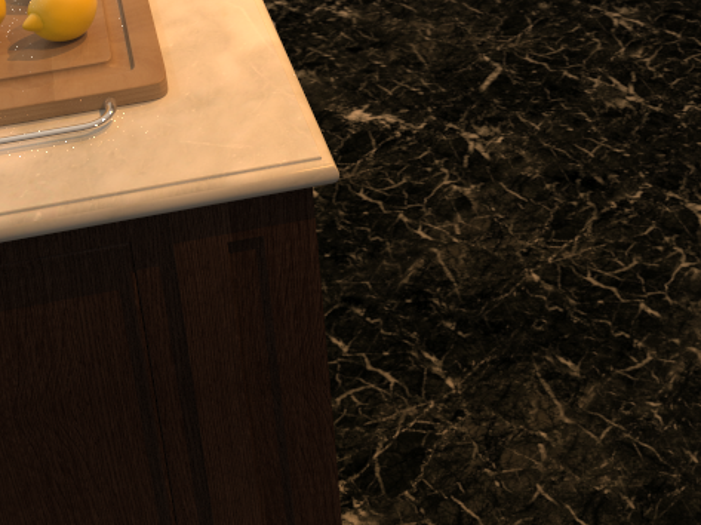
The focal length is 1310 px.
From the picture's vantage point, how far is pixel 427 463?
227cm

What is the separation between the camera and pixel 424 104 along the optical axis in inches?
126

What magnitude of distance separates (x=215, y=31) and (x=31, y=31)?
0.23 meters

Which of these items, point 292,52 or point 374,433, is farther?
point 292,52

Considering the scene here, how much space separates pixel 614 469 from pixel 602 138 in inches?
39.8

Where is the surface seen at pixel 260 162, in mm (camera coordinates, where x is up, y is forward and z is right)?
(101, 1339, -92)

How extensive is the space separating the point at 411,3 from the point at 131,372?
238cm

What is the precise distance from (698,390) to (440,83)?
1.18m

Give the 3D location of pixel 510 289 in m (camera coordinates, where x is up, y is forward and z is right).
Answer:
(-0.05, 2.62, 0.31)

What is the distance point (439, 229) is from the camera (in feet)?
9.16

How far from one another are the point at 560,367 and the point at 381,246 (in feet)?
1.60

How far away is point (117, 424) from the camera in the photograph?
151 cm

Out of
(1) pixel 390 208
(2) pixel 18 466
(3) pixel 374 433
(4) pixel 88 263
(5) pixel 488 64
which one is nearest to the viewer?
(4) pixel 88 263

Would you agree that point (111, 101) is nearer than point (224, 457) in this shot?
Yes

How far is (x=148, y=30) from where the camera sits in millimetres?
1550

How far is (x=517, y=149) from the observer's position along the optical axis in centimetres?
302

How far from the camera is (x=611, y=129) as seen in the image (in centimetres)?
307

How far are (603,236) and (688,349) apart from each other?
358 millimetres

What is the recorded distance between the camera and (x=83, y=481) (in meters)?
1.55

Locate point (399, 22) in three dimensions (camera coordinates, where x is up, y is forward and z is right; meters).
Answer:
(0.65, 3.57, 0.14)

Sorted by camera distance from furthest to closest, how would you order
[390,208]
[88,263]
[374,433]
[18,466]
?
[390,208] → [374,433] → [18,466] → [88,263]

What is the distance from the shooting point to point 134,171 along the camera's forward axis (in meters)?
1.34
